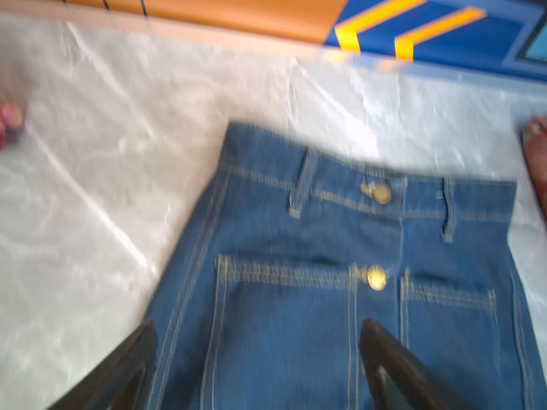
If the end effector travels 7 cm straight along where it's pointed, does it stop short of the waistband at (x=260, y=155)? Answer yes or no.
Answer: Yes.
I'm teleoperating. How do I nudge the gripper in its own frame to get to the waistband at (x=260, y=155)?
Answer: Right by 0.2 cm, up by 3.3 cm, forward by 12.6 cm.
